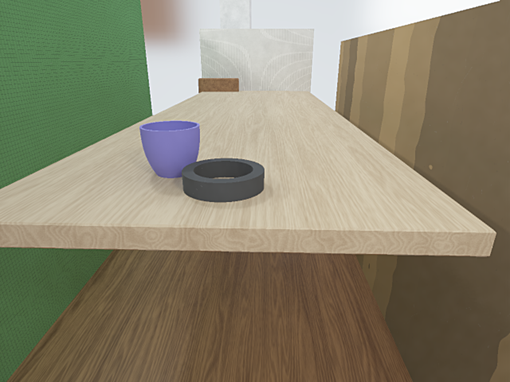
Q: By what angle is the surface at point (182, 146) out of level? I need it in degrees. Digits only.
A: 85
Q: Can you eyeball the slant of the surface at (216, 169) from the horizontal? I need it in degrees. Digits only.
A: 90
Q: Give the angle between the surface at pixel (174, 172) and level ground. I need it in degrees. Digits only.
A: 64
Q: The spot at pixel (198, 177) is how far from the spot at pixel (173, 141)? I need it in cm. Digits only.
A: 7
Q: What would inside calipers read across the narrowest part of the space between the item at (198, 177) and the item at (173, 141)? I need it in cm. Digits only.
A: 1
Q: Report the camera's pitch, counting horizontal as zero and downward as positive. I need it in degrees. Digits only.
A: 21
